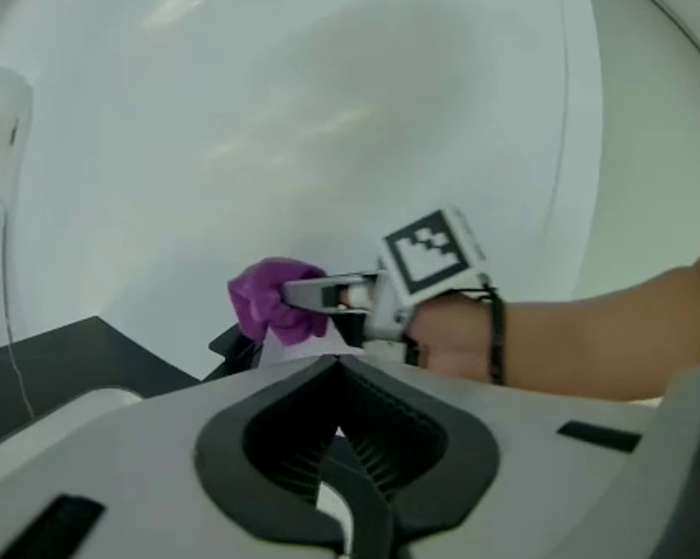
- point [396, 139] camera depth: 33.2cm
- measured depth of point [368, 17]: 28.3cm
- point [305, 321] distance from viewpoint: 28.7cm
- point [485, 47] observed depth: 28.4cm
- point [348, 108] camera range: 32.5cm
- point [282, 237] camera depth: 37.5cm
